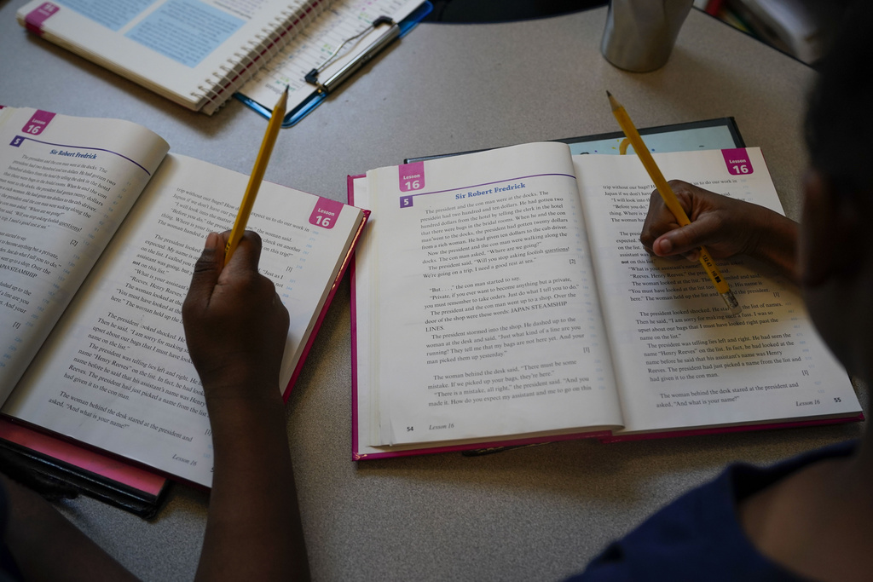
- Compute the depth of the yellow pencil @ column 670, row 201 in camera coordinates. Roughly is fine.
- 50 cm
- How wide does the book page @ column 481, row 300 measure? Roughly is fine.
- 23 cm
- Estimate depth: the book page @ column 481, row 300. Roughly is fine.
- 50 cm
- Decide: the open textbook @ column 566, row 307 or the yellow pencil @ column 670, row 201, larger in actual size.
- the open textbook
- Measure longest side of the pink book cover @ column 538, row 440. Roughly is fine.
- 38 cm
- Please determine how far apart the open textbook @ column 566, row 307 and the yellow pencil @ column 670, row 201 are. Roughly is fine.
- 12 cm
